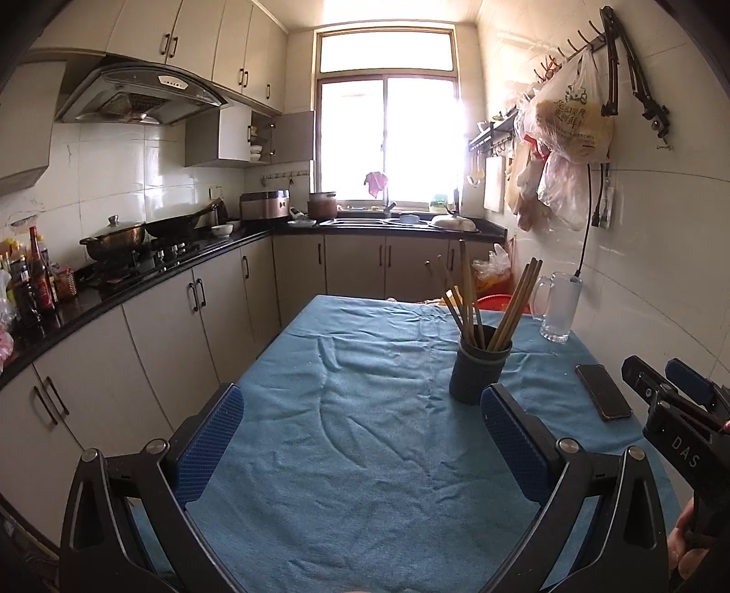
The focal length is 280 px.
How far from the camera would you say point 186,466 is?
6.2cm

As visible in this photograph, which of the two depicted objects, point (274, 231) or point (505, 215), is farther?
point (274, 231)

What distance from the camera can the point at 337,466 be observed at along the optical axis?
0.292 m

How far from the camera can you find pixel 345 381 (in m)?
0.446

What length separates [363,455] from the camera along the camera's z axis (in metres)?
0.309

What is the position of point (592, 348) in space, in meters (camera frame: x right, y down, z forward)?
(0.670, 0.131, 0.609)

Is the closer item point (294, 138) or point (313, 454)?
point (313, 454)

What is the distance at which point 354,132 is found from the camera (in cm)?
197.8

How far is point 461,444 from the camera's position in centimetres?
32.0

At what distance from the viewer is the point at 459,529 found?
0.670 ft

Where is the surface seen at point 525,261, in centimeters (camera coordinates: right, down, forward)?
(78.2, -20.6, 118.2)

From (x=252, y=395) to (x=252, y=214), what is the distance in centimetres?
154.1

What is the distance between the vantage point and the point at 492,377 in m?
0.366

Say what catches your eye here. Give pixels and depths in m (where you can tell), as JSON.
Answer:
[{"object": "glass mug", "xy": [559, 305]}, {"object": "dark round utensil holder", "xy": [479, 371], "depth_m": 0.362}, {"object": "blue tablecloth", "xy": [356, 411], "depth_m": 0.382}, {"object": "black phone", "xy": [602, 392]}]

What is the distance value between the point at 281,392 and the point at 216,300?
99.8 centimetres

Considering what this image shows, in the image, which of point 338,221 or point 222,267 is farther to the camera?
point 338,221

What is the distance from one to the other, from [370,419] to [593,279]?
76.0 centimetres

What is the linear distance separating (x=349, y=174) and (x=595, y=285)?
6.485 feet
